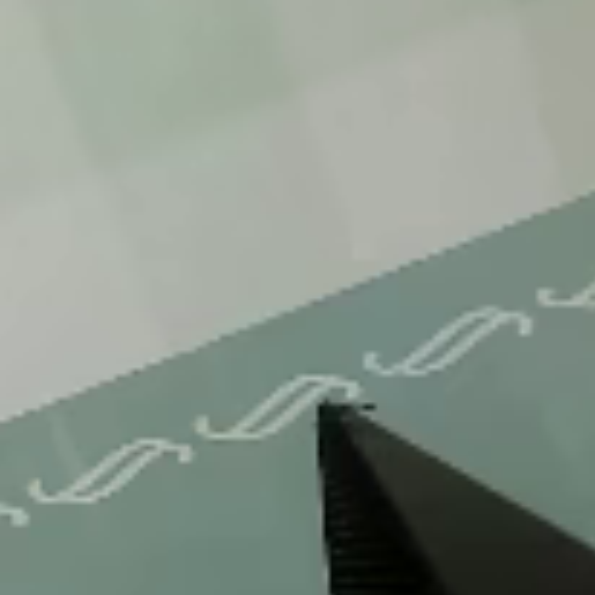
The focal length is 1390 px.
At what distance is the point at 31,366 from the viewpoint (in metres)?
0.257

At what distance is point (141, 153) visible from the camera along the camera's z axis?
0.244 m

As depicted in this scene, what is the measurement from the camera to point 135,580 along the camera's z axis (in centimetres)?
27.8

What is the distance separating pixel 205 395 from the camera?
0.264 meters

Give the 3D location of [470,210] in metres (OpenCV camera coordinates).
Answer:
(0.031, -0.016, 0.259)

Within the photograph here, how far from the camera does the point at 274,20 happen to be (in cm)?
23.9

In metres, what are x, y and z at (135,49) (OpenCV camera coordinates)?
(-0.028, -0.043, 0.236)

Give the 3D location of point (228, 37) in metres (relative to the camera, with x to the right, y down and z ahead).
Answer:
(-0.012, -0.045, 0.239)

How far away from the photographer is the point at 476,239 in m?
0.261

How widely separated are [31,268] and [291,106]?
55 mm

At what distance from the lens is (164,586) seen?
0.279 metres

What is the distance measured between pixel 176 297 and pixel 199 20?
2.04 inches

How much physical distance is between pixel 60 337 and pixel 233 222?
39 mm

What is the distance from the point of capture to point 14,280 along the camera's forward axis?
9.82 inches

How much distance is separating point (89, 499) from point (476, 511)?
0.180 m

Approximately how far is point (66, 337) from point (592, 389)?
0.332 ft

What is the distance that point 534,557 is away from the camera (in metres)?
0.092
